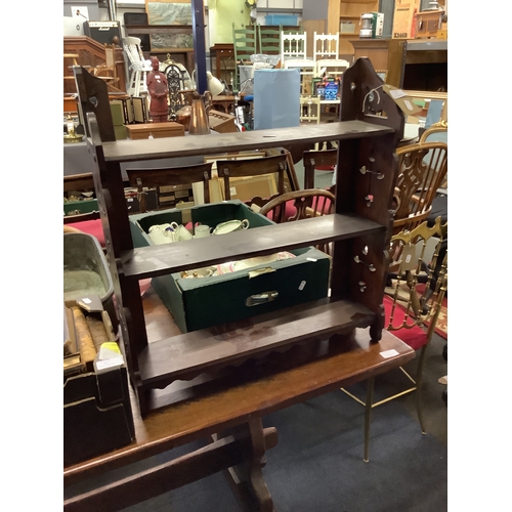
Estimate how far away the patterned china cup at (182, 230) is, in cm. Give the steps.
Edges: (171, 222), (192, 238)
True size ≈ 8.1 cm
Apparent size = √((192 - 171)² + (238 - 222)²) = 26 px
Focal length ≈ 440 px
Depth = focal length × true size / apparent size = 440 × 8.1 / 26 = 137.1 cm
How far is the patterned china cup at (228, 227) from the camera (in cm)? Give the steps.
Edges: (212, 231), (249, 222)
True size ≈ 12.0 cm
Apparent size = √((249 - 212)² + (231 - 222)²) = 38 px
Depth = focal length × true size / apparent size = 440 × 12.0 / 38 = 138.9 cm
